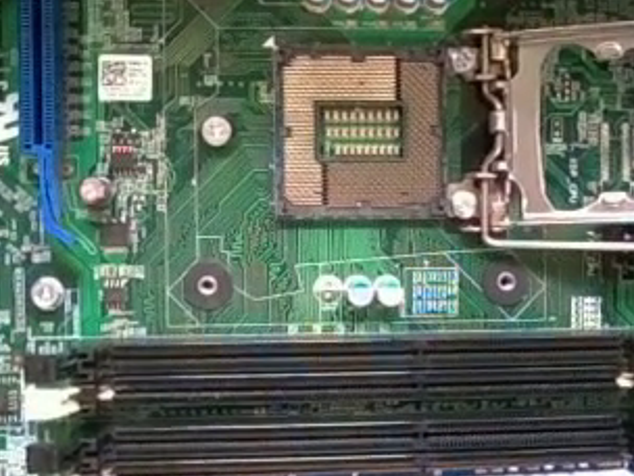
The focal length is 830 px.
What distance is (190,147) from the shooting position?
0.668 feet

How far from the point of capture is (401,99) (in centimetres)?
20.4

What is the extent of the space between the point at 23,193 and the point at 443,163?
10.3cm

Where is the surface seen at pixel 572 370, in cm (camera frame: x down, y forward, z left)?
(3.3, 20.4, -6.4)

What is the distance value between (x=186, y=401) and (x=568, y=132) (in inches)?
4.57

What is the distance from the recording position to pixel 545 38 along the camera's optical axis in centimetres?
20.0

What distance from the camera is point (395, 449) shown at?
201 millimetres

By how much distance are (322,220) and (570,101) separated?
0.229 feet

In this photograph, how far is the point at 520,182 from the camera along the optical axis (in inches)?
7.89

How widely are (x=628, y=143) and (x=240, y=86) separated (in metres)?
0.099

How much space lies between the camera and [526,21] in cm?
20.7

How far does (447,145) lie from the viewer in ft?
0.675

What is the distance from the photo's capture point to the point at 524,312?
8.17 inches

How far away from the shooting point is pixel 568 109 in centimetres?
20.7

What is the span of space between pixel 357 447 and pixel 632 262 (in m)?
0.081

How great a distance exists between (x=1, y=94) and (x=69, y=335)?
0.198 ft

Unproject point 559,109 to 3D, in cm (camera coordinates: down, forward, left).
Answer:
(-3.2, 20.7, -6.1)

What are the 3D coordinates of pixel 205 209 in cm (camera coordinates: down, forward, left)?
(-0.7, 20.4, 2.7)
